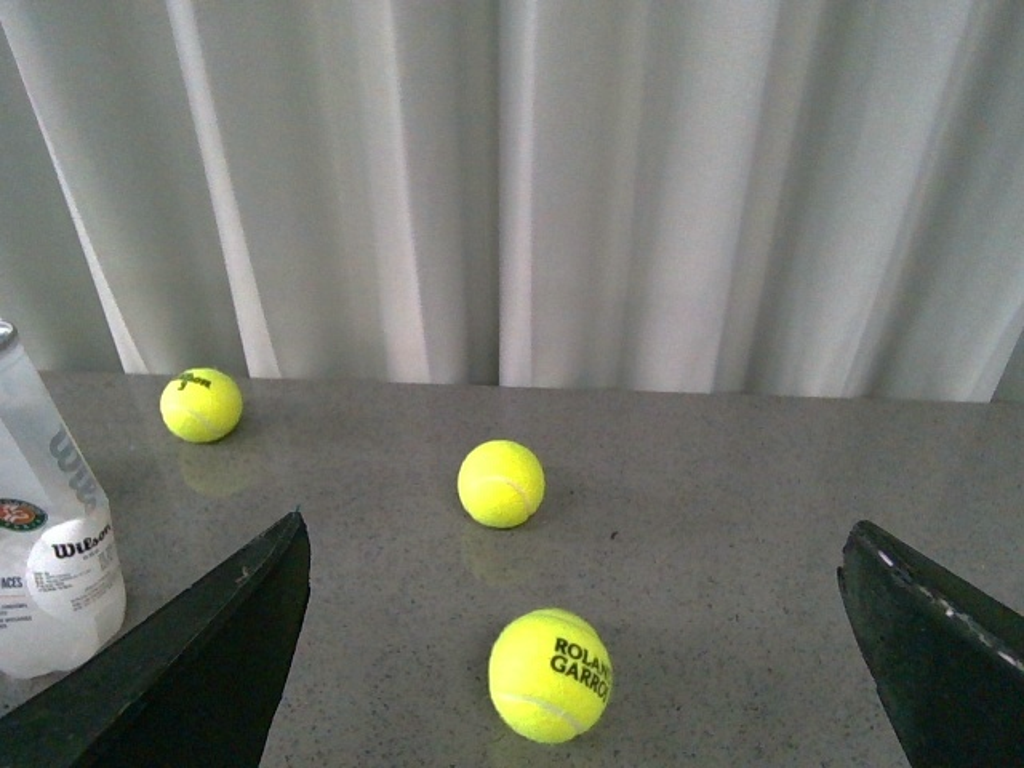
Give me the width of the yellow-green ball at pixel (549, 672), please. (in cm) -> 6.5 centimeters
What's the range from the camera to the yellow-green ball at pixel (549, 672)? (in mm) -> 320 millimeters
